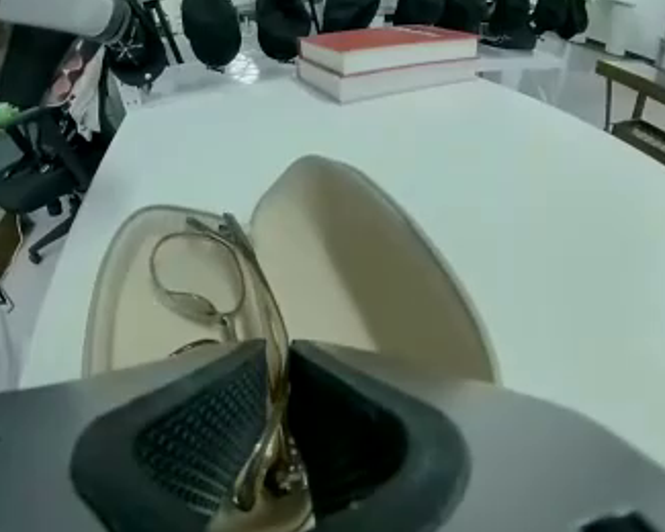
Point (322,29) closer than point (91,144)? yes
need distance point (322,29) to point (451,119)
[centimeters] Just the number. 63.9
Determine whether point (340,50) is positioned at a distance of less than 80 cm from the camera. yes
